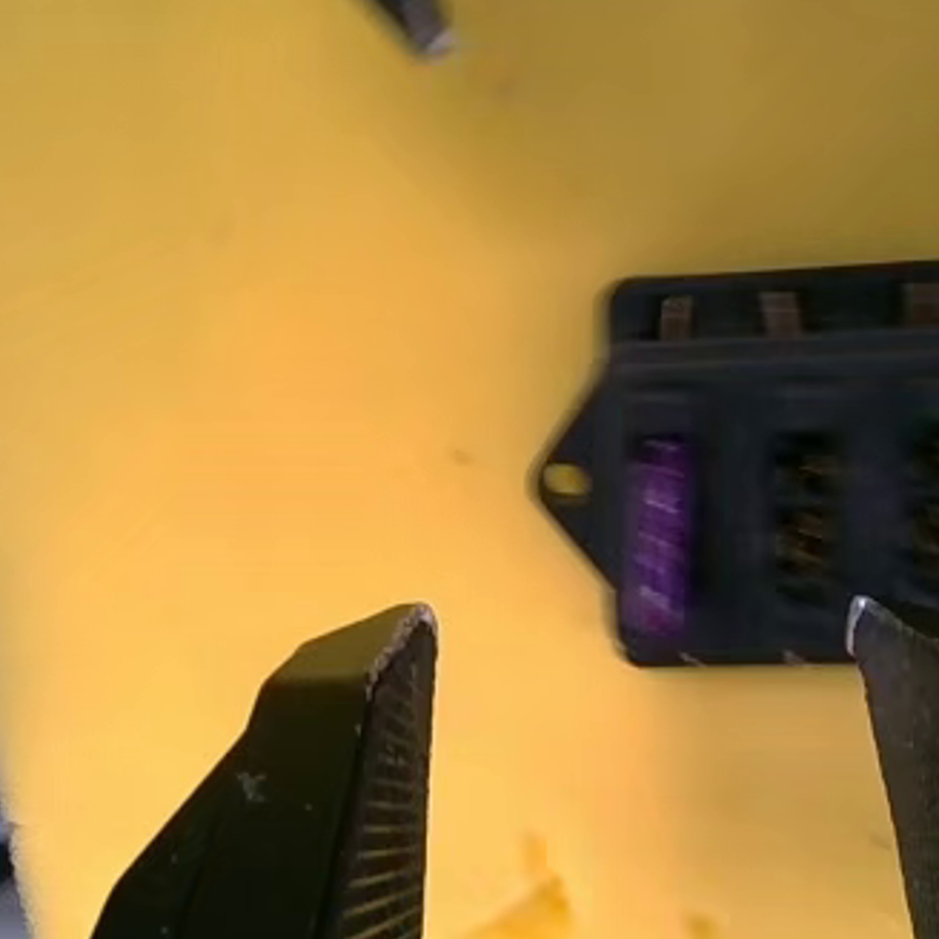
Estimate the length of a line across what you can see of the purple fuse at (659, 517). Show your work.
Real size ≈ 2.1 cm
Opposite edges: (651, 633), (666, 436)
Size in pixels = √((666 − 651)² + (633 − 436)²) = 198 px
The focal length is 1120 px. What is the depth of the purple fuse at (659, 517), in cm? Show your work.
Depth = focal length × real size / size in pixels = 1120 × 2.1 / 198 = 11.9 cm
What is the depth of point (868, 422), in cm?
11.0
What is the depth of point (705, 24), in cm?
11.8
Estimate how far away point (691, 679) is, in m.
0.131
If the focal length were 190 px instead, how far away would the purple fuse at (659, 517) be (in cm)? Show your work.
Depth = focal length × real size / size in pixels = 190 × 2.1 / 198 = 2.0 cm
